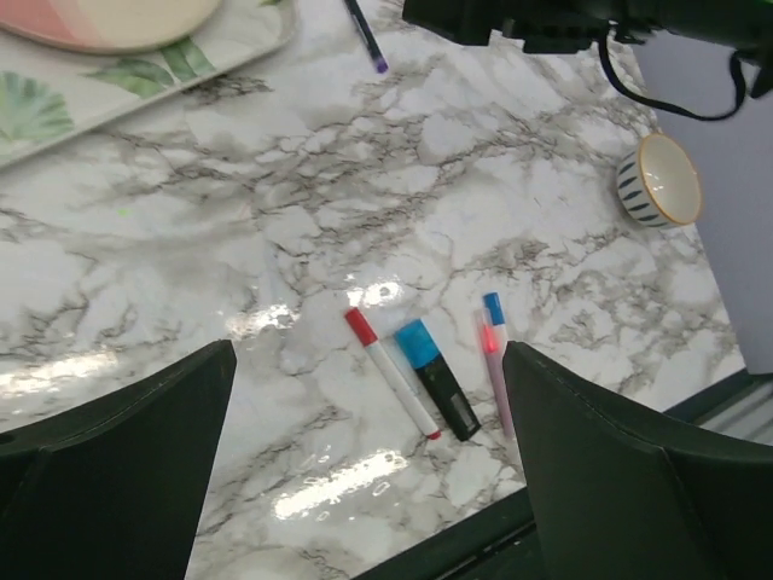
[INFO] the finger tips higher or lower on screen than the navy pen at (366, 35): Lower.
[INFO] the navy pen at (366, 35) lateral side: Left.
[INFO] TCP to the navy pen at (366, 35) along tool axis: 38.5 cm.
